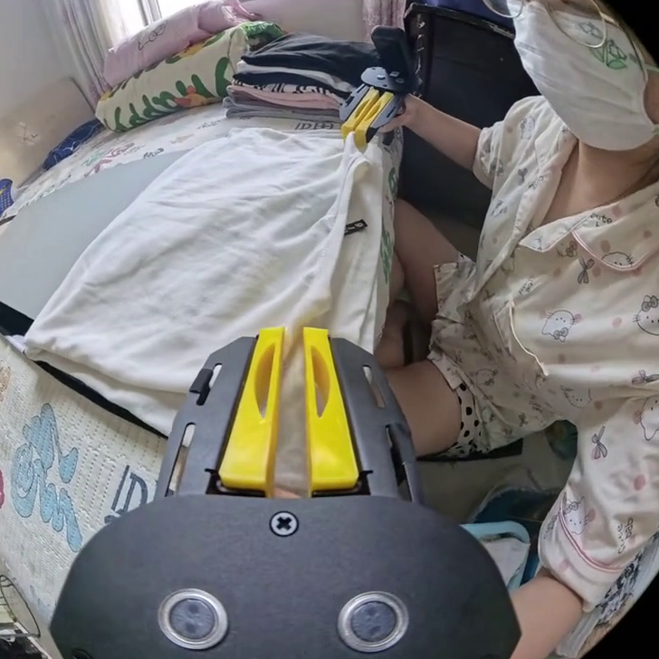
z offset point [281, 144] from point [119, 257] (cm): 19.9
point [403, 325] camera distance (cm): 101.1
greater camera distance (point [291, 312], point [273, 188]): point [273, 188]
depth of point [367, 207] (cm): 40.9
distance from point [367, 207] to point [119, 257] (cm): 46.3
